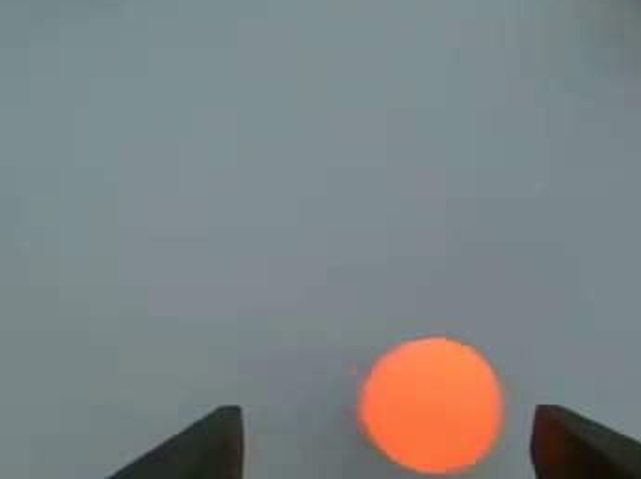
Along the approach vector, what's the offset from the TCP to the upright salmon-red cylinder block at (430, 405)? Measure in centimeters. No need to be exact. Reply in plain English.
The fingertips would draw even with the upright salmon-red cylinder block at (430, 405) after a forward move of 2 centimeters.
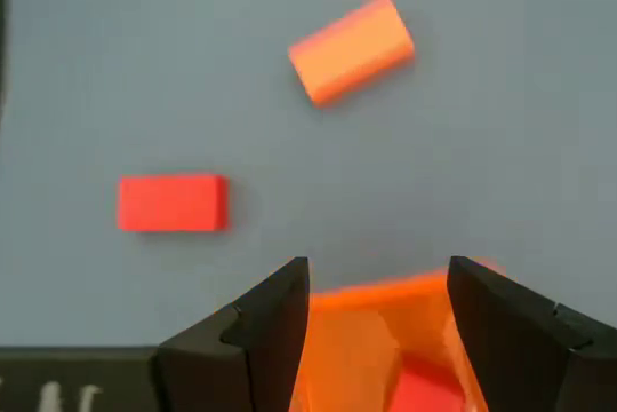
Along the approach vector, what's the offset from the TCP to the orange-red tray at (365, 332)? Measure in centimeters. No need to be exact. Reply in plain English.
The fingertips would draw even with the orange-red tray at (365, 332) after a forward move of 6 centimeters.
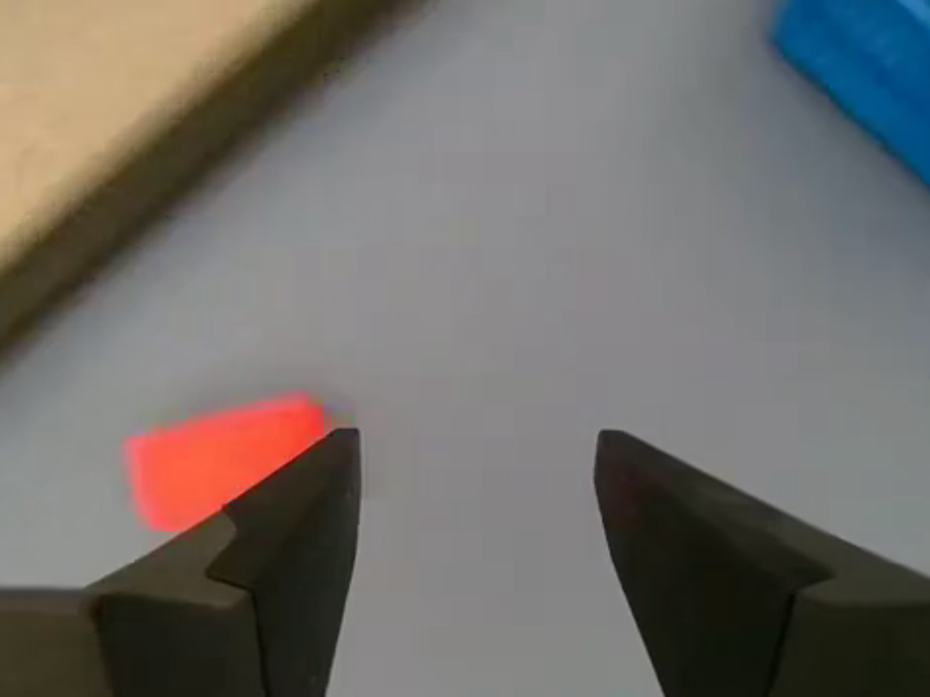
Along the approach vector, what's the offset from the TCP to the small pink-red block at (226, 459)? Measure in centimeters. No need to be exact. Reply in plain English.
The fingertips would draw even with the small pink-red block at (226, 459) after a forward move of 8 centimeters.
